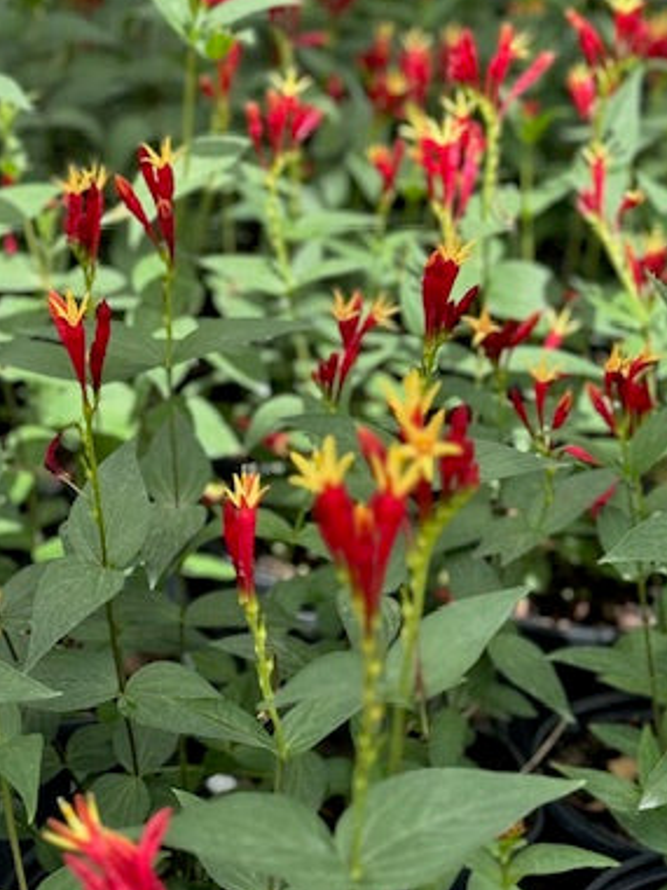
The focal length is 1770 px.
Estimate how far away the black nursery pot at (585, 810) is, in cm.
132.0
